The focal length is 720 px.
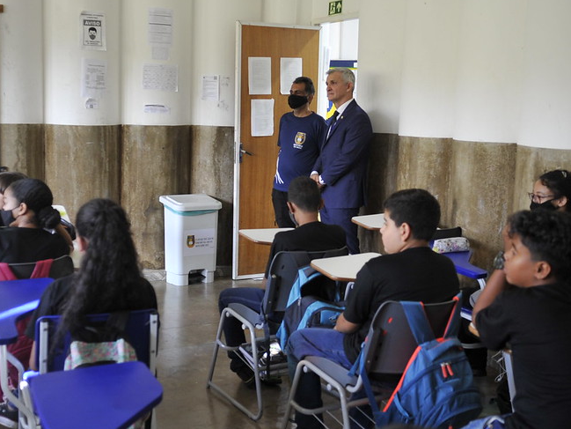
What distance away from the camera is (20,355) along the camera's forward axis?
2.77 m

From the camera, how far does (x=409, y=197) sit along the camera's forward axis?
2818 mm

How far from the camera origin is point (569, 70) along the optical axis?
4226 mm

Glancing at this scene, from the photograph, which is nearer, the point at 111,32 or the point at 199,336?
the point at 199,336

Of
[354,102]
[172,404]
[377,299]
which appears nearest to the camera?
[377,299]

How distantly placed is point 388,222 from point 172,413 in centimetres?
159

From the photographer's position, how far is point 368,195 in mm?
5948

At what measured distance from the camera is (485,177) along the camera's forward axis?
4820 mm

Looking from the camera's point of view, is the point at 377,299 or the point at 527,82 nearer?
the point at 377,299

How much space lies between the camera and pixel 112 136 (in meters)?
6.20

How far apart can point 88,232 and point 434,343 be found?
1255 millimetres

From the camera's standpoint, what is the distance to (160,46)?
6.21 meters

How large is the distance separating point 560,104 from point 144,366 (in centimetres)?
319

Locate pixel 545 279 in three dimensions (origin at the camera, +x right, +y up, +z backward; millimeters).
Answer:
(774, -194, -2175)

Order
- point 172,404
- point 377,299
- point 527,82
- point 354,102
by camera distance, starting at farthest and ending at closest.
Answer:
point 354,102 → point 527,82 → point 172,404 → point 377,299

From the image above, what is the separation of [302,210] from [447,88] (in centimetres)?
202

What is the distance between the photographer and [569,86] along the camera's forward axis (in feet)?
13.9

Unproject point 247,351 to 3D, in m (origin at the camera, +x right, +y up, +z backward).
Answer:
(-0.20, -0.72, -3.80)

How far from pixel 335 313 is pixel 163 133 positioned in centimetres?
347

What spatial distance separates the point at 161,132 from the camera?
20.7ft

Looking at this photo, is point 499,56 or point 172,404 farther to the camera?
point 499,56

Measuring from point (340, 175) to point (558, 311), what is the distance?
139 inches

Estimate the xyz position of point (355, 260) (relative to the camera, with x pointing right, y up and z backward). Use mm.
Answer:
(337, -222, -3505)
